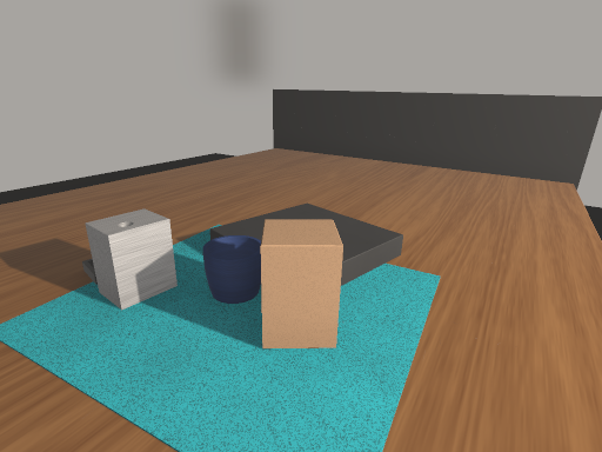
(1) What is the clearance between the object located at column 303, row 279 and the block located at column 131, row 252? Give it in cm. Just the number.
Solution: 11.1
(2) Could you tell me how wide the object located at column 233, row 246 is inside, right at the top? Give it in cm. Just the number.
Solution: 5.5
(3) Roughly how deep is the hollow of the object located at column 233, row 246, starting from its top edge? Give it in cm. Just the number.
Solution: 4.9
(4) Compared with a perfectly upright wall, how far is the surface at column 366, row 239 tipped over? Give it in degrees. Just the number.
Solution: 90
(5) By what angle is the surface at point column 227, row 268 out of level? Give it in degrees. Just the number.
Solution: 89
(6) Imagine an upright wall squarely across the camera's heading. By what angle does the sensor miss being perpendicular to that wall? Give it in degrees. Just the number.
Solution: 69
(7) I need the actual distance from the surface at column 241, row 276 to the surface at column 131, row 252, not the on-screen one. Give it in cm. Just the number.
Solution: 10.9
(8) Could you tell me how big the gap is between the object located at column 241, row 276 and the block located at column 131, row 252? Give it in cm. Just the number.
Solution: 3.6
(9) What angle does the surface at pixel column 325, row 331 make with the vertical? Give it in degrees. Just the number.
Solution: 0
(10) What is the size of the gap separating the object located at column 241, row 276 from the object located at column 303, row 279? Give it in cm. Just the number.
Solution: 1.9
